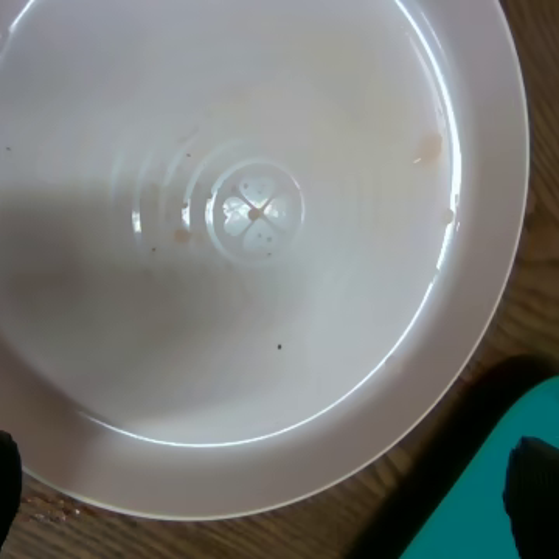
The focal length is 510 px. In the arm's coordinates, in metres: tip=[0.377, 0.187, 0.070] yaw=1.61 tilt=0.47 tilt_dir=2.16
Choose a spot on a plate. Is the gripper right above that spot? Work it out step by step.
Plate: at (201, 184)
Going straight down, the gripper lands at: (167, 337)
Error right in the image ≈ 0.012 m
Error up in the image ≈ 0.049 m
Image right, in the arm's axes = (cos(yaw), sin(yaw)) = (cos(1.61), sin(1.61)) = (-0.039, 0.999)
Image up, in the arm's axes = (-sin(yaw), cos(yaw)) = (-0.999, -0.039)
Move = error right × image right + error up × image up = 0.012 × (-0.039, 0.999) + 0.049 × (-0.999, -0.039) = (-0.049, 0.010) m
Goal = tip + move = (0.377, 0.187) + (-0.049, 0.010) = (0.328, 0.197) m
Length of the move = √((-0.049)² + 0.010²) = 0.050 m
Lined up (within 0.02 m)? 0.050 ≥ 0.02, so no
